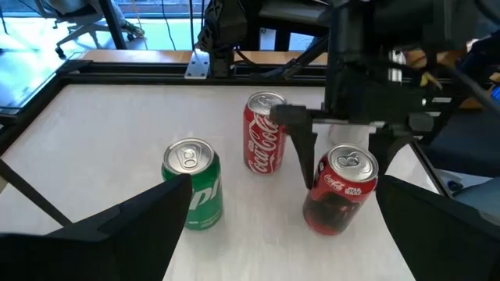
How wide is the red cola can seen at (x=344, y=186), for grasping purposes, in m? I'd estimate 0.057 metres.
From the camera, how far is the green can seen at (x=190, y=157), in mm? 268 millimetres or so.
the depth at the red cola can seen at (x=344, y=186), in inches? About 10.2 inches from the camera.
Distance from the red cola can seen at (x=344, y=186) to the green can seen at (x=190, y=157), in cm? About 16.4 centimetres apart.
